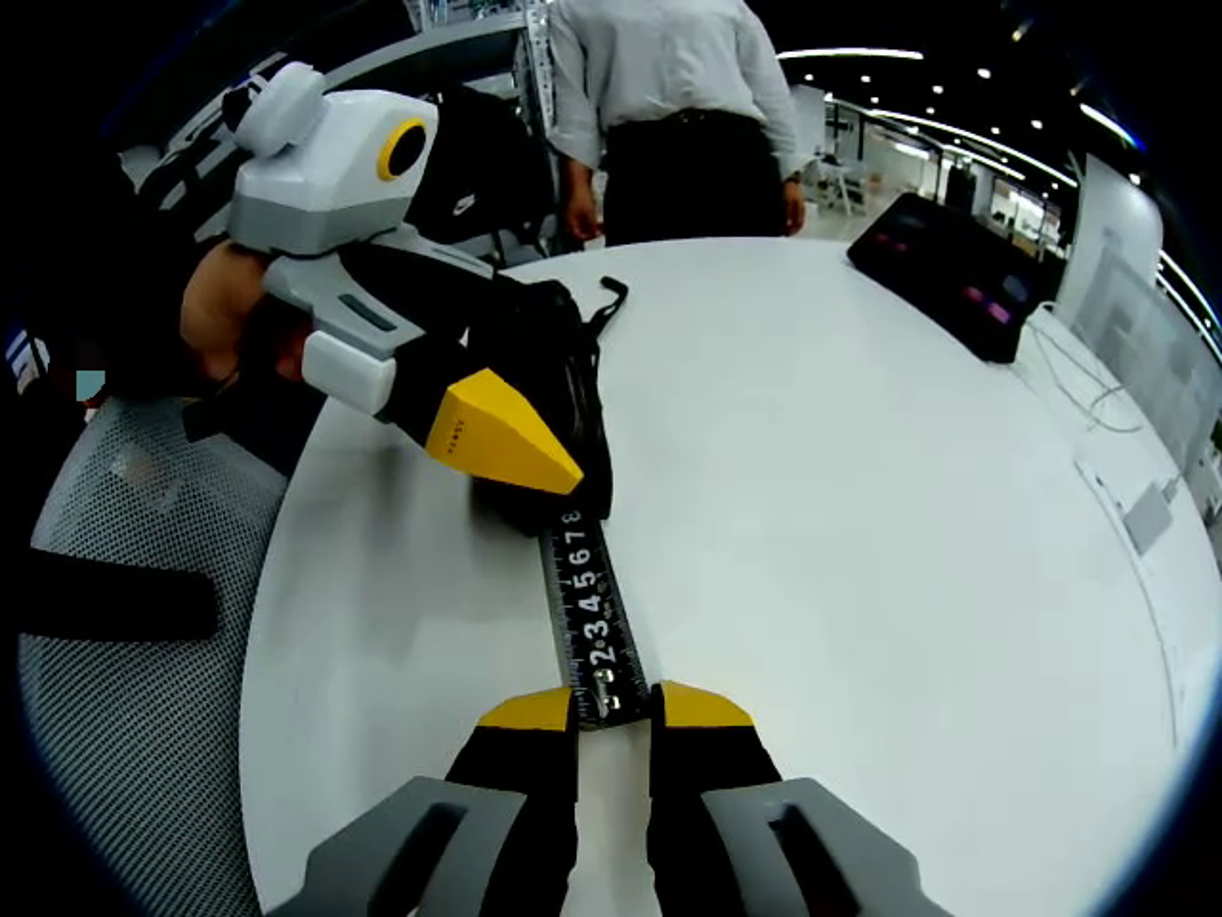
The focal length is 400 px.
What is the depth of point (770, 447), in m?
0.200
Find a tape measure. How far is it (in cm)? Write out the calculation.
Location: (592, 629)
Edges: (554, 630), (622, 611)
Apparent size = sqrt((622 - 554)^2 + (630 - 611)^2) = 71 px
Actual size ≈ 2.2 cm
Distance = focal length * actual size / apparent size = 400 * 2.2 / 71 = 12.4 cm
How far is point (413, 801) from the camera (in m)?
0.046
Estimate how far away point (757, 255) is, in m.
0.397
